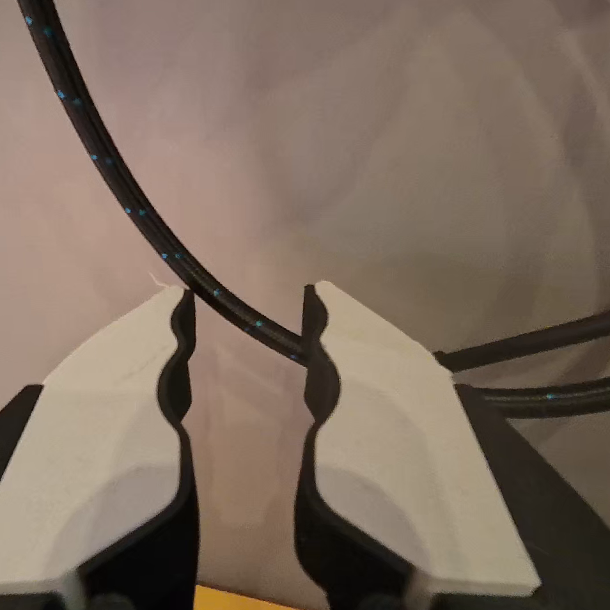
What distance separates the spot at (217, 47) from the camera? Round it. 15 centimetres
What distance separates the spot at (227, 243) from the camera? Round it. 17 centimetres
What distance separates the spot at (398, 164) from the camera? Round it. 15 centimetres
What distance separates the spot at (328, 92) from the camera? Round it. 15 centimetres
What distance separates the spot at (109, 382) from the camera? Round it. 9 centimetres
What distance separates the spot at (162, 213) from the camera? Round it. 17 centimetres
